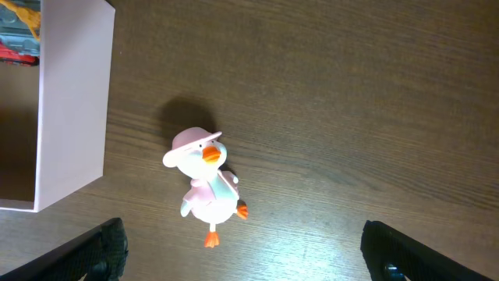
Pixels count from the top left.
> Please find the distance between the pink duck @ (204, 183) and the gripper's fingertips.
17.0 cm
